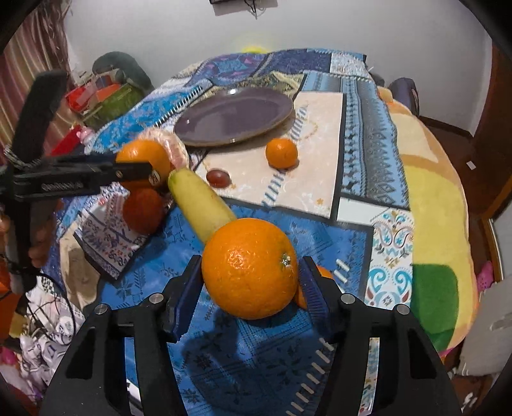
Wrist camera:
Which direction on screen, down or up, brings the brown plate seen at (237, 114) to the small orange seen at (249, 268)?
down

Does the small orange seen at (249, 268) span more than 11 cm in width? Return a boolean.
false

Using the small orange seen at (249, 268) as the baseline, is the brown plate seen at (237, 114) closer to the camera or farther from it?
farther

